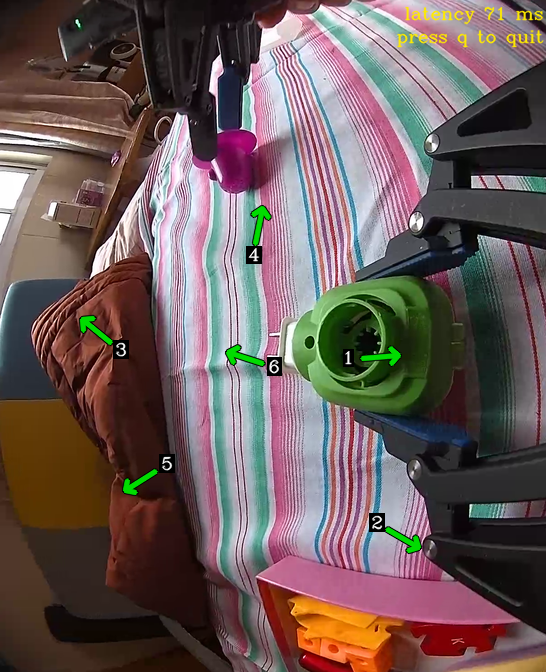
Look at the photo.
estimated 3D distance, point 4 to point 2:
23 centimeters.
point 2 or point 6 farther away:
Point 6.
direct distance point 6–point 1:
14 centimeters.
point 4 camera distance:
19 centimeters.
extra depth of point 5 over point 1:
16 centimeters.
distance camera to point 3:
33 centimeters.
